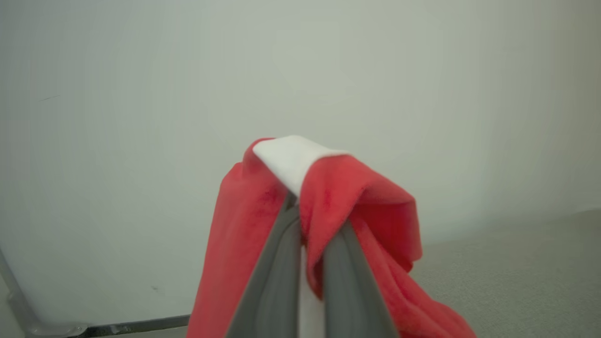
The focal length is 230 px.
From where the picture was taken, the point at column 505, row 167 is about 859 millimeters away.
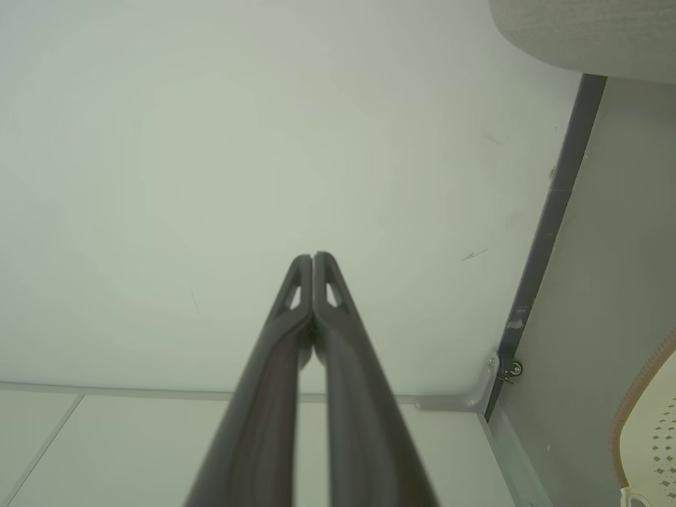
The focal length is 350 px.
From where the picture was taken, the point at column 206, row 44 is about 597 millimeters away.
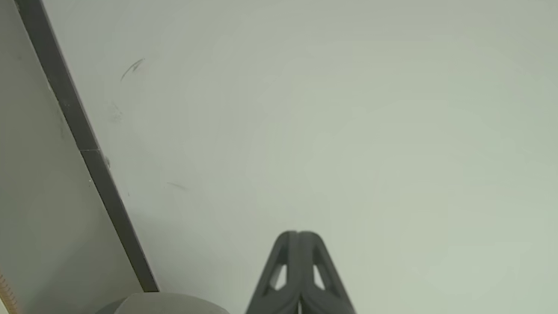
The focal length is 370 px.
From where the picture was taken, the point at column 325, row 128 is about 774 millimeters away.
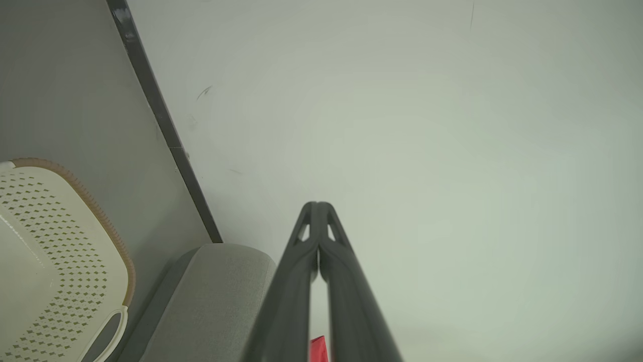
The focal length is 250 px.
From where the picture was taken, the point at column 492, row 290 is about 1151 millimeters away.
